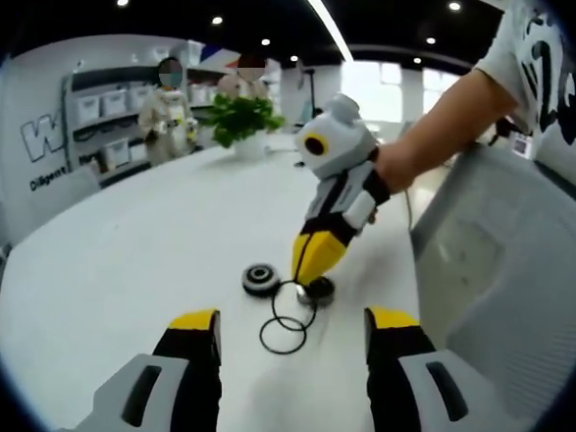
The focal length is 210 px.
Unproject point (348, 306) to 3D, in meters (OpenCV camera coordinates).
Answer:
(0.064, 0.096, 0.200)

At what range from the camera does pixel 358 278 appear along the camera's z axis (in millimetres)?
237

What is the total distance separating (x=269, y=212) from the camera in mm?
407

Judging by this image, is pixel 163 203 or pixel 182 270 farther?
pixel 163 203

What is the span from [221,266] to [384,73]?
5.577 metres

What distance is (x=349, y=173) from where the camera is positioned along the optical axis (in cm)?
20.9

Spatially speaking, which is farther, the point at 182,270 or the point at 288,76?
the point at 288,76

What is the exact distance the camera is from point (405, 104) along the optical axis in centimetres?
392.6

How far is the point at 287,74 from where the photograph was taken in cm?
443.9

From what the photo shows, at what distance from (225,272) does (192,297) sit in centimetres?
5.6

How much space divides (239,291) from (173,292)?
8.8 centimetres

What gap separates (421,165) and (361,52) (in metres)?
5.565

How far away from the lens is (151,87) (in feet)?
5.082

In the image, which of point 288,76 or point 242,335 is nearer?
point 242,335

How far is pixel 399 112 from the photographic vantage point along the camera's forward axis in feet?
13.351

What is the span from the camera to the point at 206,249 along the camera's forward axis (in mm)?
301

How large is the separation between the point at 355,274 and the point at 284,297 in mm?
94

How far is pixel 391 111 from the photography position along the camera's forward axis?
414.7 cm

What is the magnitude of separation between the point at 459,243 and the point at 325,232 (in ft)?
0.727

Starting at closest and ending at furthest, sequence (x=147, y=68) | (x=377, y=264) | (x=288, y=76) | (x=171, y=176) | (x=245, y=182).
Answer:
(x=377, y=264), (x=245, y=182), (x=171, y=176), (x=147, y=68), (x=288, y=76)

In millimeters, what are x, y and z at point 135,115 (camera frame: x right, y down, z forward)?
(-1623, -1065, 1589)

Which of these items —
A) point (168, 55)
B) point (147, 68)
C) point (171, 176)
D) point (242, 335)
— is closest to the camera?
point (242, 335)

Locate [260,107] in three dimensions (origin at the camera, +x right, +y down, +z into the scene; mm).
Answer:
(-115, -450, 779)
